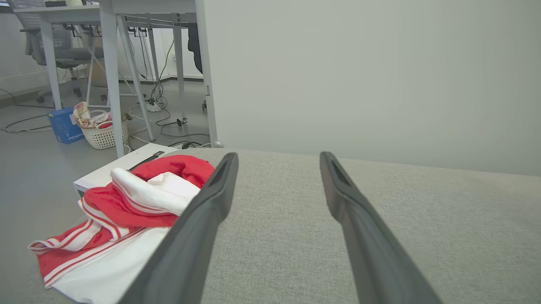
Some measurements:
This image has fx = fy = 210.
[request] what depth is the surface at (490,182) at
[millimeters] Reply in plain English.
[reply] The camera is separated from the surface at (490,182) by 405 millimeters.
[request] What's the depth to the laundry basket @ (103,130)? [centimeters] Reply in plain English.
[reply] Along the camera's viewing axis, the laundry basket @ (103,130) is 116.3 centimeters out.
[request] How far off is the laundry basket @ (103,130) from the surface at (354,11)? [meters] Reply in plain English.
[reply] Between the surface at (354,11) and the laundry basket @ (103,130), the distance is 1.364 meters.
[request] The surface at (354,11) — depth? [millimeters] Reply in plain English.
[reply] The surface at (354,11) sits 514 millimeters from the camera.
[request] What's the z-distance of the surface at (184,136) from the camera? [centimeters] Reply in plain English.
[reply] The surface at (184,136) appears at a camera distance of 141.1 centimeters.
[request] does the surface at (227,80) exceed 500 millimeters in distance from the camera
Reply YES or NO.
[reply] YES
